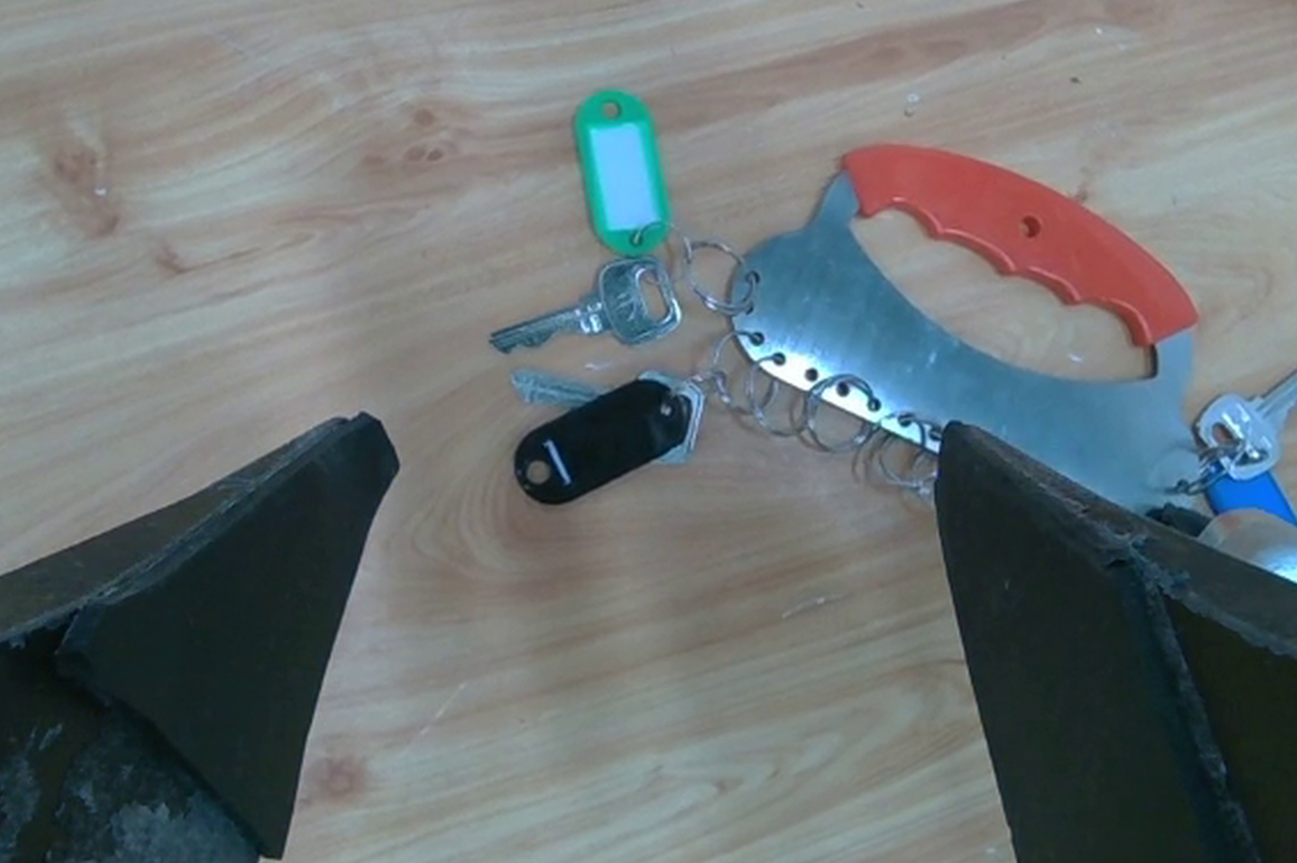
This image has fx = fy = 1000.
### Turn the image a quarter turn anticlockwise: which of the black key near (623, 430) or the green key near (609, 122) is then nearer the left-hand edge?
The green key

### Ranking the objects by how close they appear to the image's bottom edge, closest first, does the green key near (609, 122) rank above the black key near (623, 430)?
No

